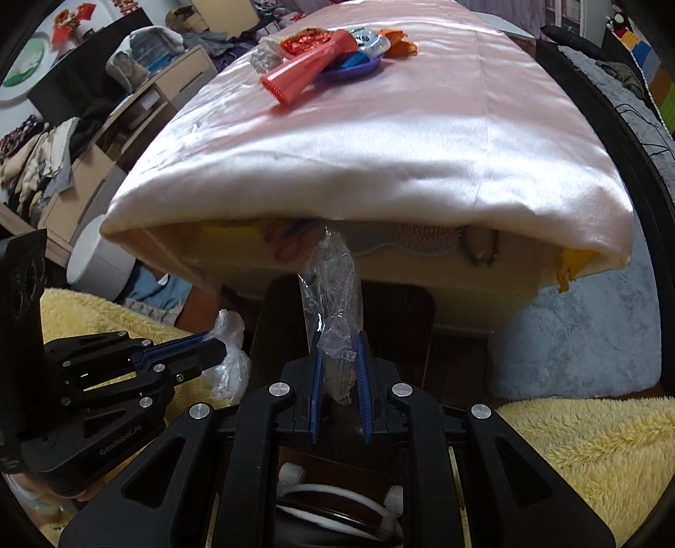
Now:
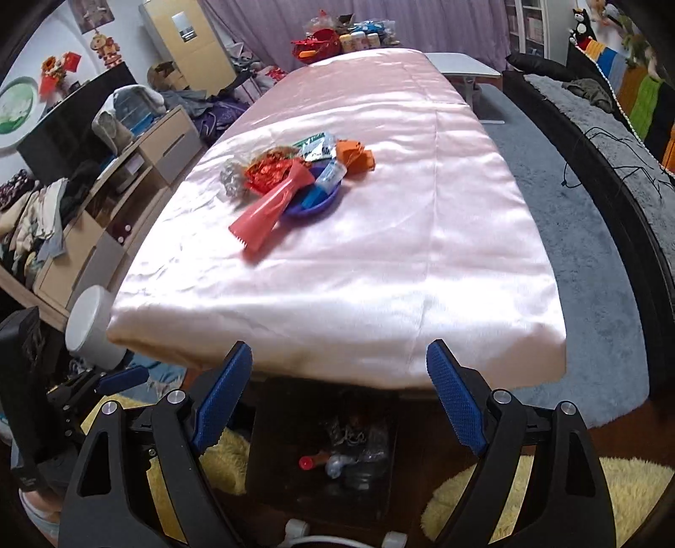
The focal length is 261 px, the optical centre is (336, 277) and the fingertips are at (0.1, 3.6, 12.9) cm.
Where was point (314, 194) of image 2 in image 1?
[356, 58]
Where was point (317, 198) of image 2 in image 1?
[359, 61]
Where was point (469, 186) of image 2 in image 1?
[513, 76]
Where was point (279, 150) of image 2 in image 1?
[319, 29]
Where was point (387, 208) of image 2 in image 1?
[433, 75]
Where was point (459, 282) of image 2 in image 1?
[520, 126]
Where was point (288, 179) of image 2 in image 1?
[331, 41]
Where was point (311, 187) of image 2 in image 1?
[353, 53]
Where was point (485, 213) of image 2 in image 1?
[532, 94]
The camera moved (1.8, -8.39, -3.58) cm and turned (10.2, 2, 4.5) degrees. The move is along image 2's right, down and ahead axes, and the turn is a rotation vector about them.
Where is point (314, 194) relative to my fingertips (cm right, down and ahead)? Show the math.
Match in image 1: (356, 58)
Lens distortion: too large to triangulate
Depth by eye ≈ 23.7 cm
Right of the camera ≈ -2.1 cm
Down from the camera ≈ -7.9 cm
Offset = (right, down, depth) − fingertips = (-2.1, -7.9, 23.7) − (0.1, 3.6, 12.9) = (-2.2, -11.5, 10.8) cm
If I closed now, would that point be between the fingertips? no
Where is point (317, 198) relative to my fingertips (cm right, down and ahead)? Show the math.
Match in image 1: (359, 61)
Lens distortion: too large to triangulate
Depth by eye ≈ 23.8 cm
Right of the camera ≈ -1.9 cm
Down from the camera ≈ -7.5 cm
Offset = (right, down, depth) − fingertips = (-1.9, -7.5, 23.8) − (0.1, 3.6, 12.9) = (-2.0, -11.1, 10.9) cm
If I closed now, would that point be between the fingertips? no
